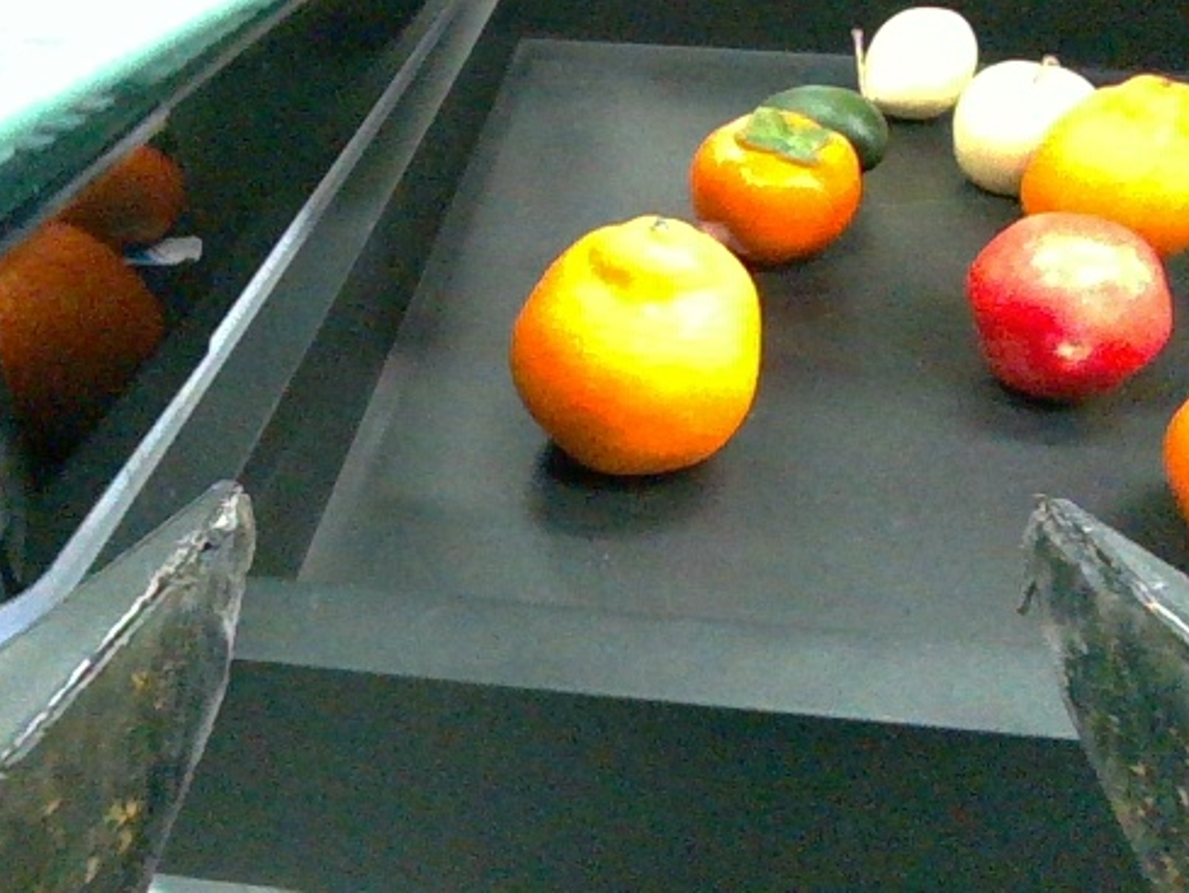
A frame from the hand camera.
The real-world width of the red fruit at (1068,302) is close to 7.8cm.
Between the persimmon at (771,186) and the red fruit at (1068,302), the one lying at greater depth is the persimmon.
